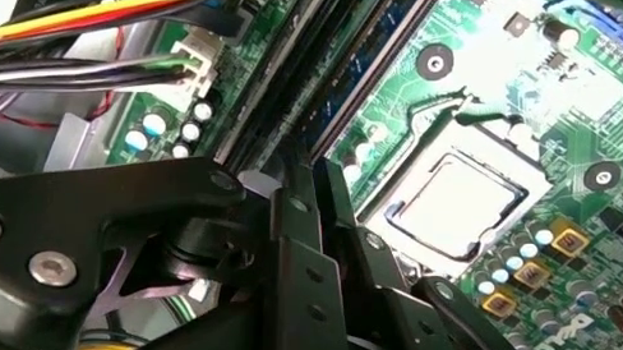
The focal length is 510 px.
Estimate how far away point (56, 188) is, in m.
0.085
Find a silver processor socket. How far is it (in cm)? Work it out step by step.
Pixel: (469, 180)
Opposite edges: (401, 252), (521, 124)
Size in the image = sqrt((521 - 401)^2 + (252 - 124)^2) = 175 px
Actual size ≈ 6.2 cm
Distance = focal length * actual size / size in the image = 510 * 6.2 / 175 = 18.1 cm
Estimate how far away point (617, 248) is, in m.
0.192
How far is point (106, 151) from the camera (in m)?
0.202
